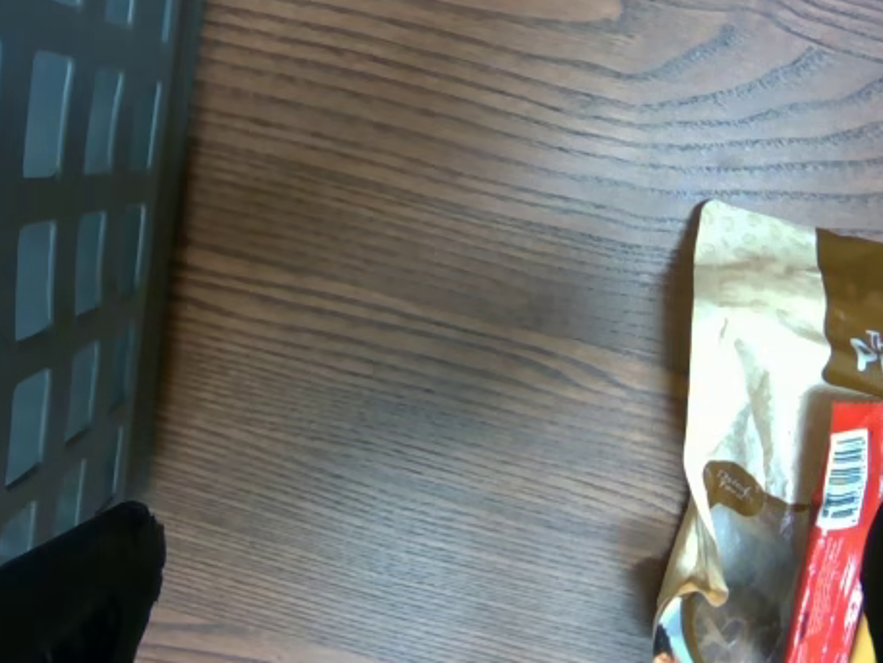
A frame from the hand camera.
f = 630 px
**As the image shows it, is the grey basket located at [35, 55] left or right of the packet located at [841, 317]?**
left

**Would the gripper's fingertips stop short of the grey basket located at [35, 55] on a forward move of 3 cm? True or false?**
true

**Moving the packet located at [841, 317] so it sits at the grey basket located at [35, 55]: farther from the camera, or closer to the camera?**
closer

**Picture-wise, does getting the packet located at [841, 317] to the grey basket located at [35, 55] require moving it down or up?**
up

